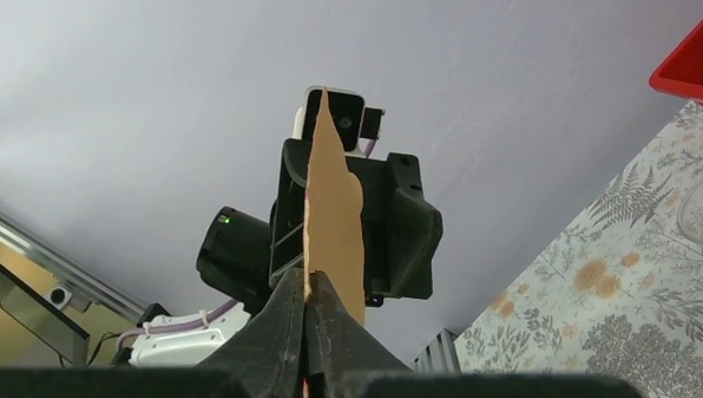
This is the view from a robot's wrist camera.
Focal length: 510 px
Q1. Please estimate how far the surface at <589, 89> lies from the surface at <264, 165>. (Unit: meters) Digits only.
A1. 0.478

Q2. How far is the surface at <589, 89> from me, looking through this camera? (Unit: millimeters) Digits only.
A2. 737

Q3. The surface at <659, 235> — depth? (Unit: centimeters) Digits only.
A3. 58.0

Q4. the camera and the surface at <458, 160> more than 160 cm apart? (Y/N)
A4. N

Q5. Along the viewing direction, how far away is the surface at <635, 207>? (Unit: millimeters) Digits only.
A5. 645

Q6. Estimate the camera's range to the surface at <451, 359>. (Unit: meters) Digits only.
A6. 0.783

